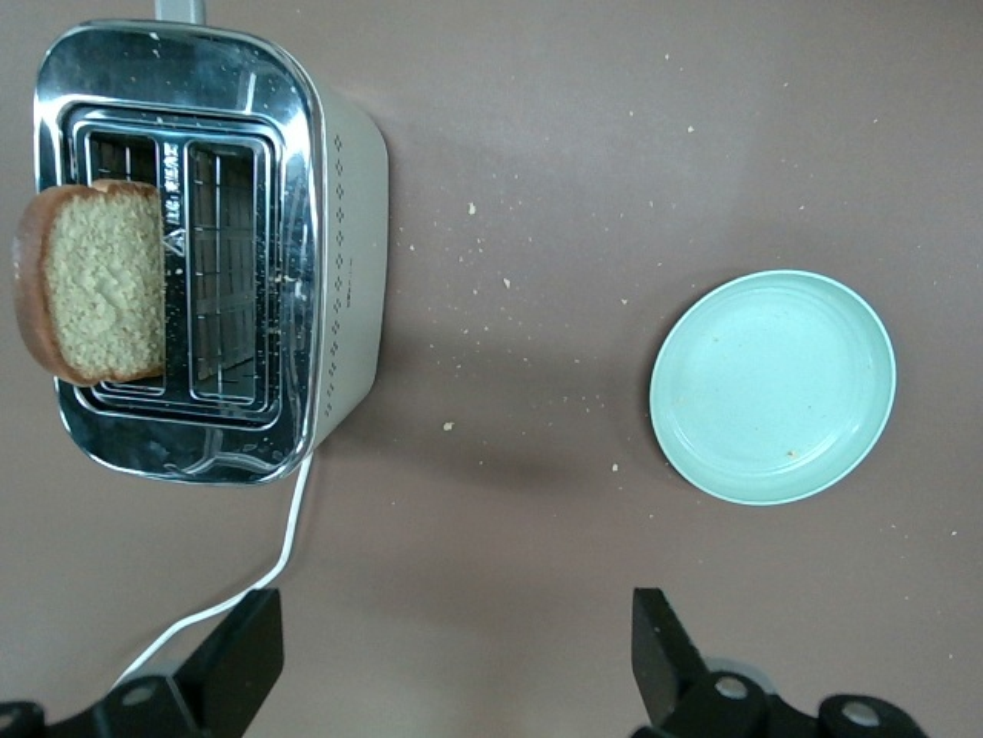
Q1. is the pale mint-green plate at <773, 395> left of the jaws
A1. No.

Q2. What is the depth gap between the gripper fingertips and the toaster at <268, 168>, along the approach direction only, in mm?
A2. 151 mm.

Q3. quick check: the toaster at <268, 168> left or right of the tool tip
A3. Left.

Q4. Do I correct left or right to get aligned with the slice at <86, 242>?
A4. Left.

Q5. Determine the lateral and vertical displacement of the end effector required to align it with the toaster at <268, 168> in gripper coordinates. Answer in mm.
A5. Left: 106 mm, up: 155 mm.

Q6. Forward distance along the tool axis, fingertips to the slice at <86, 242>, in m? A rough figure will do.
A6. 0.14 m.

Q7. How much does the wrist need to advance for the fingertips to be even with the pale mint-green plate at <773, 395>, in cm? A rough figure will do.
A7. 34 cm.

